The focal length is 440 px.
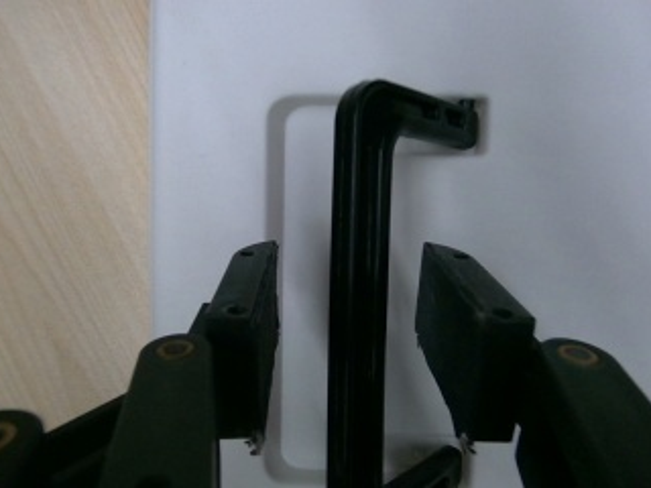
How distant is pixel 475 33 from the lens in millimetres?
121

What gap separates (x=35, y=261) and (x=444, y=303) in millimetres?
141

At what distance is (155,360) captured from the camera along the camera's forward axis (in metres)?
0.064

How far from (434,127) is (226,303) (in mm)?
60

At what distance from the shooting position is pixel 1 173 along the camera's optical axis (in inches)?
5.82

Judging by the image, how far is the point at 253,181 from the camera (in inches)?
4.93

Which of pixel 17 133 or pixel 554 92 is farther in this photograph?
pixel 17 133

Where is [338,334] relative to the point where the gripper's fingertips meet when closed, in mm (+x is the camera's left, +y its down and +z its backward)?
(1, 10, 34)

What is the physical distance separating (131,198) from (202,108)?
0.155ft

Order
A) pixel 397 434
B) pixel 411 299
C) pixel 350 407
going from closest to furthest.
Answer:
pixel 350 407 → pixel 411 299 → pixel 397 434

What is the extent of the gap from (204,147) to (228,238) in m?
0.027

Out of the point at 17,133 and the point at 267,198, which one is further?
the point at 17,133

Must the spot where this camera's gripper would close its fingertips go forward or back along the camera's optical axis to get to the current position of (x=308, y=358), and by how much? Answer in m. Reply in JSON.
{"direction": "forward", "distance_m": 0.018}

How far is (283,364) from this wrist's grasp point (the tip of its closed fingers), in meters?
0.038

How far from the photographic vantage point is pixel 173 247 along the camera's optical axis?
12.7cm

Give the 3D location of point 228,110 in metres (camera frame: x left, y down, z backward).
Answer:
(0.027, -0.038, -0.123)

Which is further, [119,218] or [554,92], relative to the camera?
[119,218]

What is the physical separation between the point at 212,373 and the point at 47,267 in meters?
0.120

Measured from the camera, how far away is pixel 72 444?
6.0 centimetres

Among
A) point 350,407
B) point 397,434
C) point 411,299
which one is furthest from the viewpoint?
point 397,434

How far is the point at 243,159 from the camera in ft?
0.409

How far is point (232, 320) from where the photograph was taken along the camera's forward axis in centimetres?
7.0

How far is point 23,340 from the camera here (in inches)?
6.00

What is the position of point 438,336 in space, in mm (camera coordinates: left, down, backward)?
(-22, 18, -86)

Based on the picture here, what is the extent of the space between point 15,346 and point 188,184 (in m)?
0.094

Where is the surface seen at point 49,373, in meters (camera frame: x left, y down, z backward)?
(0.099, 0.047, -0.154)

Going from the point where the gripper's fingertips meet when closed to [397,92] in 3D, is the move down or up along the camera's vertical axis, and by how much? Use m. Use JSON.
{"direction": "up", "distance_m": 0.034}
